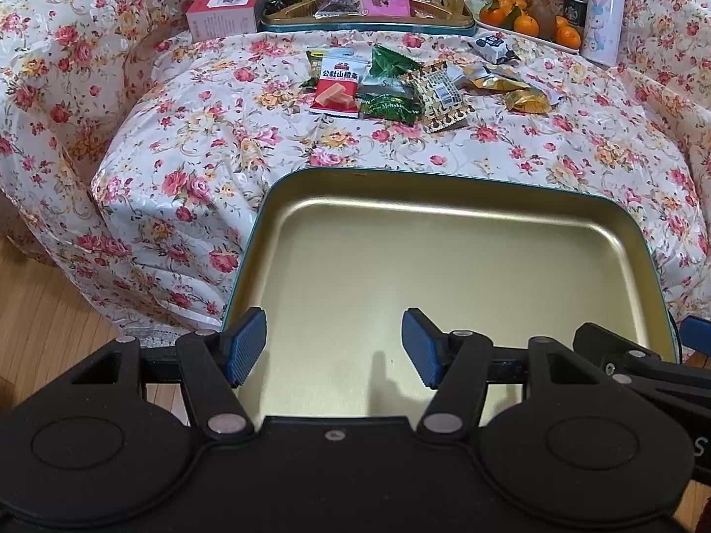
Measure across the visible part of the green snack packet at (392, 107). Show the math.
True span ≈ 6.3 cm
Edge pixels: (359, 101), (421, 113)
Span in pixels = √((421 − 359)² + (113 − 101)²) = 63 px
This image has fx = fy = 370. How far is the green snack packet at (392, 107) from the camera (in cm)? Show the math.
Depth = focal length × true span ÷ span in pixels = 370 × 6.3 ÷ 63 = 37.0 cm
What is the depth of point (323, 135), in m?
0.336
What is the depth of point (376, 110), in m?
0.343
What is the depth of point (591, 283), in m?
0.239
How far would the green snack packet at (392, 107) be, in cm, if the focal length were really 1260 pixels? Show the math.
Depth = focal length × true span ÷ span in pixels = 1260 × 6.3 ÷ 63 = 126.0 cm
